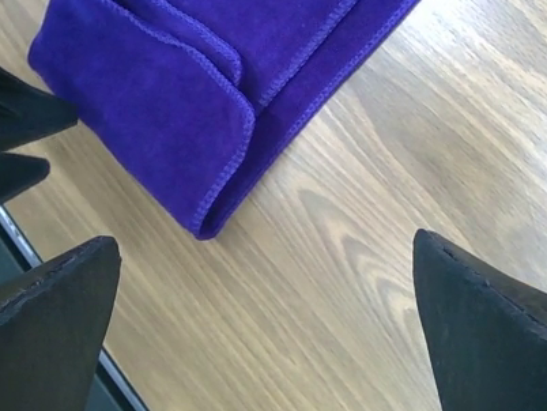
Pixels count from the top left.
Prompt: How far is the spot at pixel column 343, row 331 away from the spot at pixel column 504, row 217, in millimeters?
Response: Close to 107 mm.

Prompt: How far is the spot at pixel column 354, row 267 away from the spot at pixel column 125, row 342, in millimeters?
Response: Close to 171 mm.

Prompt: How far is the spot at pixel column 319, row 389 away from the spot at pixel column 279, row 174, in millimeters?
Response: Close to 127 mm.

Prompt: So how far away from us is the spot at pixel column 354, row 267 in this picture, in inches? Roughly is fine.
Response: 12 in or so.

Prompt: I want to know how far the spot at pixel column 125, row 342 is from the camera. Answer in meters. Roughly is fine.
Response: About 0.37 m from the camera.

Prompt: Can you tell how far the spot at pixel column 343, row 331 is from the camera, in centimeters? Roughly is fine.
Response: It's about 30 cm away.

